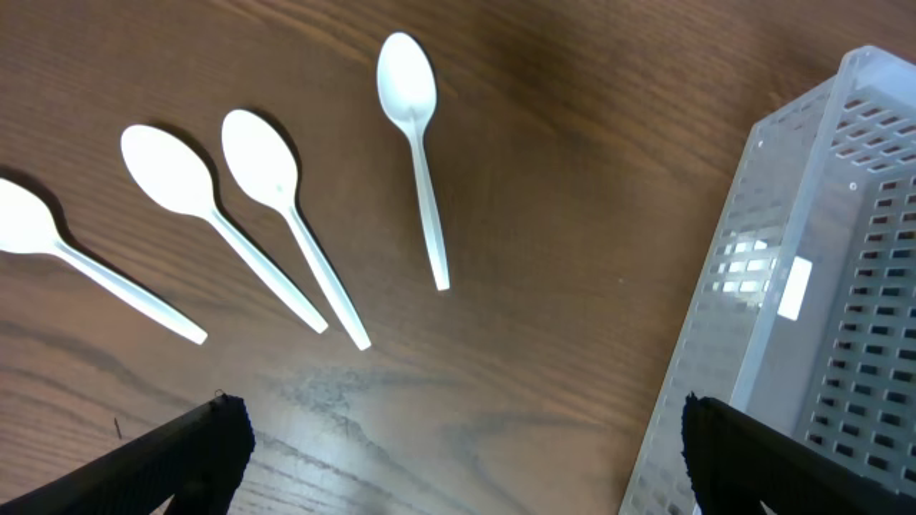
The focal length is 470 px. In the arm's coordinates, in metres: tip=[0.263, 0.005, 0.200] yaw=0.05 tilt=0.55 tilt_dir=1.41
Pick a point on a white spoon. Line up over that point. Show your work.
White spoon: at (405, 70)
Spot straight below the gripper: (418, 337)
Gap right in the image: about -0.011 m
Gap up in the image: about 0.173 m
Image right, in the arm's axes = (cos(yaw), sin(yaw)) = (cos(0.05), sin(0.05)) = (0.999, 0.050)
Image up, in the arm's axes = (-sin(yaw), cos(yaw)) = (-0.050, 0.999)
Move = gap right * image right + gap up * image up = -0.011 * (0.999, 0.050) + 0.173 * (-0.050, 0.999) = (-0.020, 0.172) m
Goal = tip + move = (0.263, 0.005) + (-0.020, 0.172) = (0.243, 0.177) m
Length of the move = sqrt((-0.020)^2 + 0.172^2) = 0.173 m
Lined up before moving (within 0.02 m)? 0.173 >= 0.02, so no
